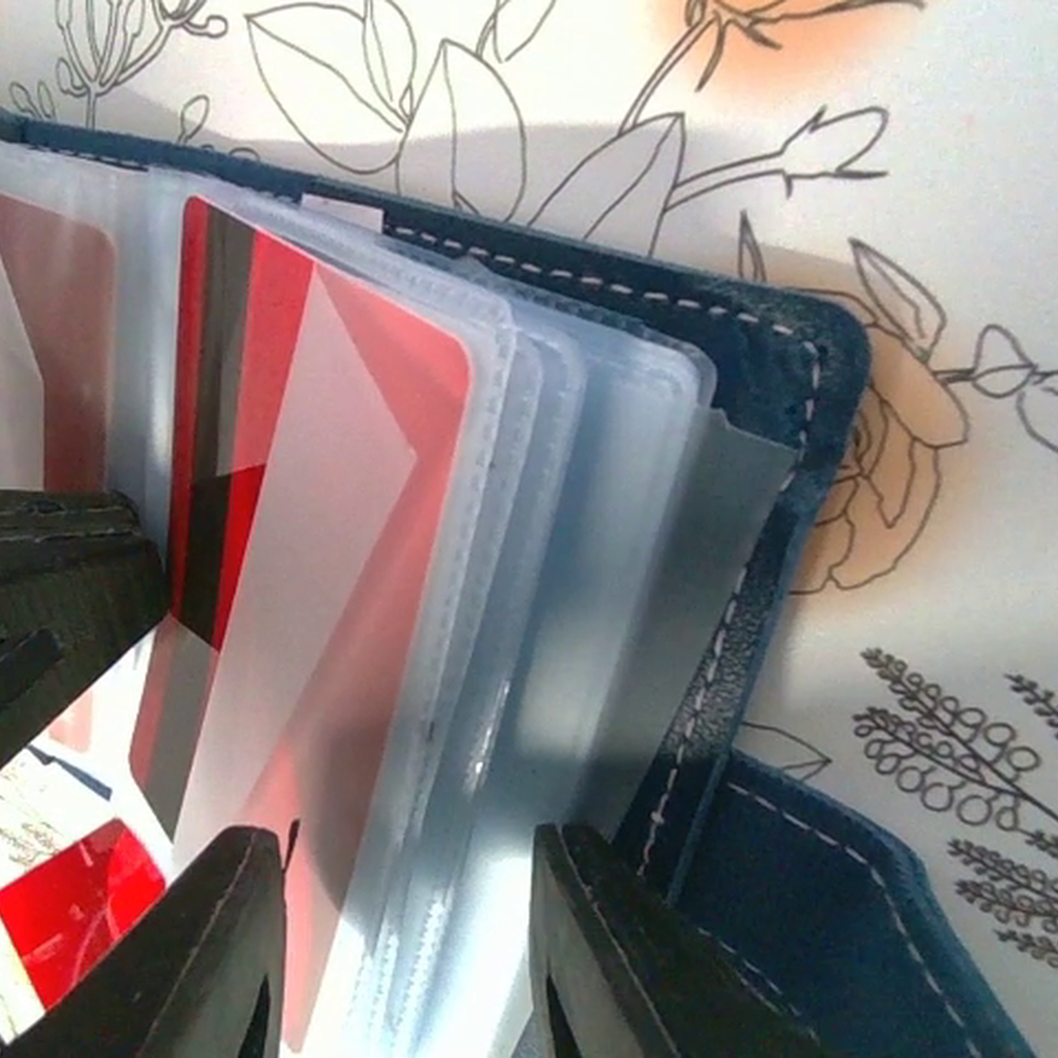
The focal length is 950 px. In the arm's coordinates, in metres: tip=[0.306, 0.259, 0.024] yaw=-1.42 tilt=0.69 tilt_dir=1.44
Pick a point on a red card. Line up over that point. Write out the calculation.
Red card: pixel (82, 898)
Spot straight below the gripper: (420, 873)
Error right in the picture ~ -0.098 m
Error up in the picture ~ -0.056 m
Picture right, in the arm's axes = (cos(yaw), sin(yaw)) = (cos(-1.42), sin(-1.42)) = (0.150, -0.989)
Picture up, in the arm's axes = (-sin(yaw), cos(yaw)) = (0.989, 0.150)
Move = error right * picture right + error up * picture up = -0.098 * (0.150, -0.989) + (-0.056) * (0.989, 0.150) = (-0.070, 0.089) m
Target = tip + move = (0.306, 0.259) + (-0.070, 0.089) = (0.236, 0.348) m
Distance to move = sqrt((-0.070)**2 + 0.089**2) = 0.113 m
Already lined up (within 0.02 m)? 0.113 >= 0.02, so no
